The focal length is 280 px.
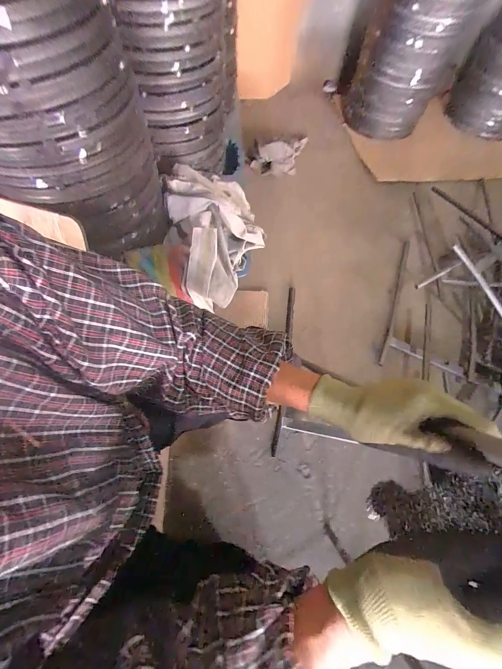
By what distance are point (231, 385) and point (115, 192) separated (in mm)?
612

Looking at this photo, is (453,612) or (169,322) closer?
(453,612)

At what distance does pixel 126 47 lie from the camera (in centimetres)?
76.1

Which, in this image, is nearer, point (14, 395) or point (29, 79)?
point (14, 395)

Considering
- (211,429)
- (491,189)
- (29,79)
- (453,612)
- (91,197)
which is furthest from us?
(491,189)

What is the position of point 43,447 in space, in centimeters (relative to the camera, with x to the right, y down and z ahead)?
(-17.2, 9.4, 23.3)

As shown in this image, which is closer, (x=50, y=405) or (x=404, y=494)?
(x=50, y=405)

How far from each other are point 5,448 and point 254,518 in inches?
27.66

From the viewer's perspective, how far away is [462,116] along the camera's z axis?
1.466 m

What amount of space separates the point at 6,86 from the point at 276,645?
79.2 cm

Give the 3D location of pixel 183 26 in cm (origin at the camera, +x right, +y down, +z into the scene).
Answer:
(-17.7, -81.4, 74.1)

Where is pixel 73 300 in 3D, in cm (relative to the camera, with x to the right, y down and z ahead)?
(-15.0, -2.9, 23.8)

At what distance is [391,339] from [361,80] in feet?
4.369

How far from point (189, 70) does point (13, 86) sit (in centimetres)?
51.5

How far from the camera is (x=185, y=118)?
0.879 m

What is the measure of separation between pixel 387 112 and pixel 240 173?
2.672ft

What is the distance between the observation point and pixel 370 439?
27.0 centimetres

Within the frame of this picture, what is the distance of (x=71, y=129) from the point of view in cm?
54.5

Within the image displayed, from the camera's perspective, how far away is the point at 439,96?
138.1 cm

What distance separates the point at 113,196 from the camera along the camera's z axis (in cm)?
67.8

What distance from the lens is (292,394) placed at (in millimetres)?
320

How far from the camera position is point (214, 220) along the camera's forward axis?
89.4cm

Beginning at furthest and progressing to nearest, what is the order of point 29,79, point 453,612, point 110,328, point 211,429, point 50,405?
point 211,429 → point 29,79 → point 110,328 → point 50,405 → point 453,612
